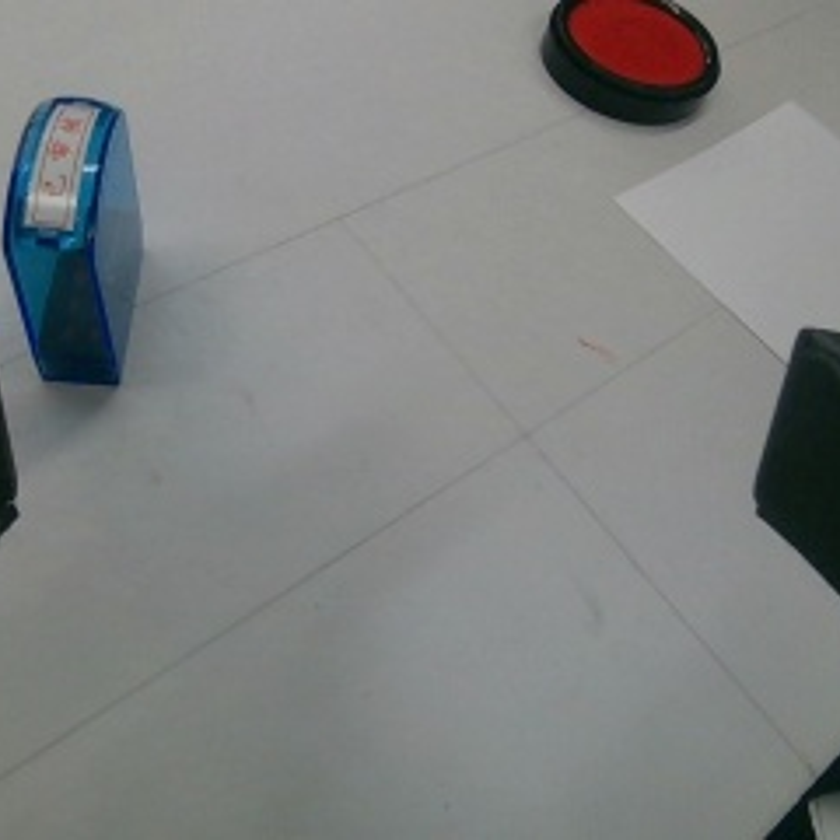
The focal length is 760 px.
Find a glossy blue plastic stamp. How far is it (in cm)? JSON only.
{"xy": [71, 222], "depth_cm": 16.0}
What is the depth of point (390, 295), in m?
0.232
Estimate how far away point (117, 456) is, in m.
0.194
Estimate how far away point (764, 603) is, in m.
0.199
